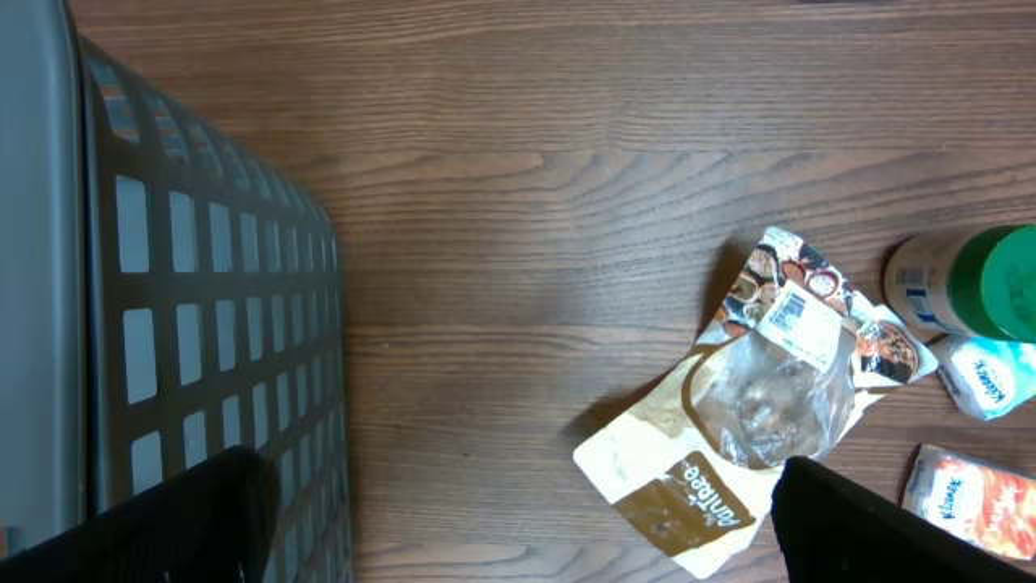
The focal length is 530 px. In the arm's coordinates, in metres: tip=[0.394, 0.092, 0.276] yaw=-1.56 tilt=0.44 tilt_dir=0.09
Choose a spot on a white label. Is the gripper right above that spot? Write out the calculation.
White label: at (800, 324)
Where the gripper would land: (531, 335)
Gap right in the image ≈ 0.165 m
Gap up in the image ≈ 0.013 m
Image right, in the arm's axes = (cos(yaw), sin(yaw)) = (cos(-1.56), sin(-1.56)) = (0.011, -1.000)
Image up, in the arm's axes = (-sin(yaw), cos(yaw)) = (1.000, 0.011)
Move = gap right · image right + gap up · image up = 0.165 · (0.011, -1.000) + 0.013 · (1.000, 0.011) = (0.015, -0.165) m
Goal = tip + move = (0.394, 0.092) + (0.015, -0.165) = (0.409, -0.073) m
Distance to move = √(0.015² + (-0.165)²) = 0.166 m
Lined up (within 0.02 m)? 0.166 ≥ 0.02, so no
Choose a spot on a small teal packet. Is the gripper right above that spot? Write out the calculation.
Small teal packet: at (988, 366)
Where the gripper would land: (531, 335)
Gap right in the image ≈ 0.295 m
Gap up in the image ≈ -0.013 m
Image right, in the arm's axes = (cos(yaw), sin(yaw)) = (cos(-1.56), sin(-1.56)) = (0.011, -1.000)
Image up, in the arm's axes = (-sin(yaw), cos(yaw)) = (1.000, 0.011)
Move = gap right · image right + gap up · image up = 0.295 · (0.011, -1.000) + (-0.013) · (1.000, 0.011) = (-0.010, -0.295) m
Goal = tip + move = (0.394, 0.092) + (-0.010, -0.295) = (0.384, -0.203) m
Distance to move = √((-0.010)² + (-0.295)²) = 0.295 m
Lined up (within 0.02 m)? 0.295 ≥ 0.02, so no
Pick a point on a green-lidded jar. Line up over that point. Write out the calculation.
Green-lidded jar: at (962, 269)
Where the gripper would land: (531, 335)
Gap right in the image ≈ 0.243 m
Gap up in the image ≈ 0.047 m
Image right, in the arm's axes = (cos(yaw), sin(yaw)) = (cos(-1.56), sin(-1.56)) = (0.011, -1.000)
Image up, in the arm's axes = (-sin(yaw), cos(yaw)) = (1.000, 0.011)
Move = gap right · image right + gap up · image up = 0.243 · (0.011, -1.000) + 0.047 · (1.000, 0.011) = (0.050, -0.242) m
Goal = tip + move = (0.394, 0.092) + (0.050, -0.242) = (0.444, -0.150) m
Distance to move = √(0.050² + (-0.242)²) = 0.247 m
Lined up already (within 0.02 m)? 0.247 ≥ 0.02, so no
